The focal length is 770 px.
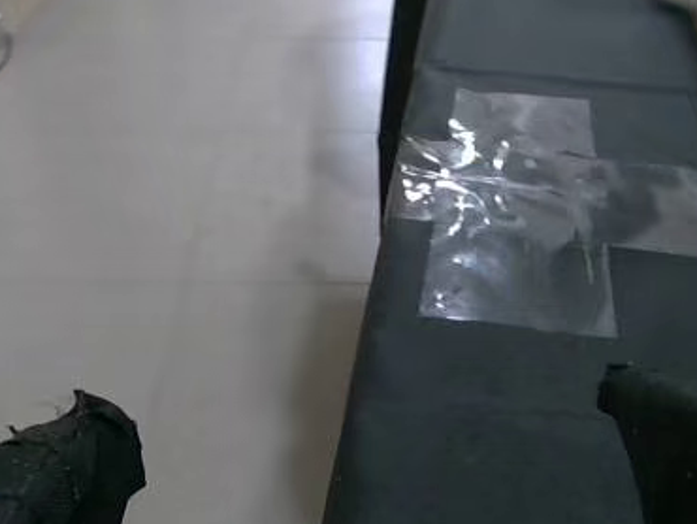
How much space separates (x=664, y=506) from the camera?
8.7 cm

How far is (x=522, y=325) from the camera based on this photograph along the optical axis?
0.223 metres

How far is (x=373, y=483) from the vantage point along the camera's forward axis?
0.177 m

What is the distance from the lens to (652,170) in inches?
11.22

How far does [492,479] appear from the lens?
173 mm

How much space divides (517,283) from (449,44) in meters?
0.177

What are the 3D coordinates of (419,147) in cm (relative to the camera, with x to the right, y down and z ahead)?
(2.8, -4.5, 31.0)

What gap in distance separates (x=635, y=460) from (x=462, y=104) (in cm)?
25.5

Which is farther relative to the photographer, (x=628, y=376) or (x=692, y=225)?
(x=692, y=225)

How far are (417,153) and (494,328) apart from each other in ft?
0.347

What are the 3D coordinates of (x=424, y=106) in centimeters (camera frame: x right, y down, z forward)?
(3.3, -6.6, 33.5)

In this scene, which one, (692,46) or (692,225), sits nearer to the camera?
(692,225)

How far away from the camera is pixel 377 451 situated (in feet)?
0.606

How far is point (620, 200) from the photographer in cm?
27.1

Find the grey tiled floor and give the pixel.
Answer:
(159, 161)

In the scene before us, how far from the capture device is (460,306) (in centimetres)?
23.2
